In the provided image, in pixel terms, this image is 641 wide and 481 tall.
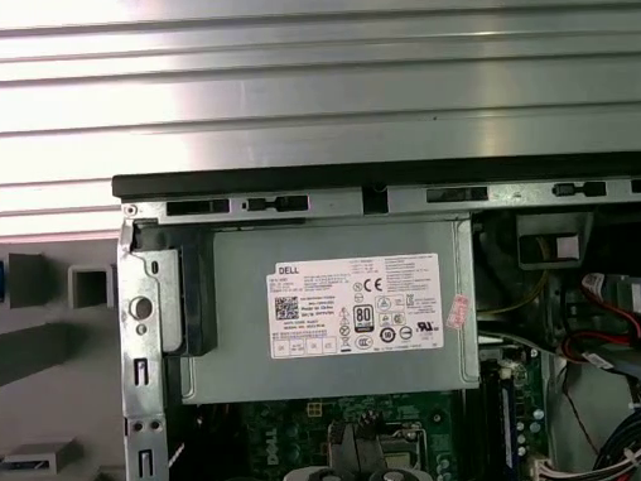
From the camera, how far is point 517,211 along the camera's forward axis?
224 mm

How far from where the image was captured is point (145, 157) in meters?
0.383

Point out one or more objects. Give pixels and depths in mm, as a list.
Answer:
- white paper sticker (356, 308): 222 mm
- power supply (337, 375): 221 mm

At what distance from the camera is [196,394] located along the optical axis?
0.719 feet

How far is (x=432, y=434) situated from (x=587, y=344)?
12.4 centimetres

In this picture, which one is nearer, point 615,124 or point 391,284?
point 391,284

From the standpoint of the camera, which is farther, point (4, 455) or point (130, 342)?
point (4, 455)

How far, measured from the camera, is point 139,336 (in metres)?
0.207

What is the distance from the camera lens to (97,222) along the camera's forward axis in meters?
0.380

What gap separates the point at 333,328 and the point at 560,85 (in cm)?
29.5

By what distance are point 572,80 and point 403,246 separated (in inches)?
10.40

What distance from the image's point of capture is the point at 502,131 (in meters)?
0.388

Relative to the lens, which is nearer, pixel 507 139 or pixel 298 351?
pixel 298 351

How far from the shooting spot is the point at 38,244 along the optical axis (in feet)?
1.233

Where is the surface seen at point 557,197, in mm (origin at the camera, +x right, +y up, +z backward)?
(103, 19, -217)

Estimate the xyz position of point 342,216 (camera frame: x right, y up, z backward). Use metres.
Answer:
(0.009, 0.010, -0.216)

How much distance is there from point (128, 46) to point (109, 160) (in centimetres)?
9.0

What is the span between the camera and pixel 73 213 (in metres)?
0.380
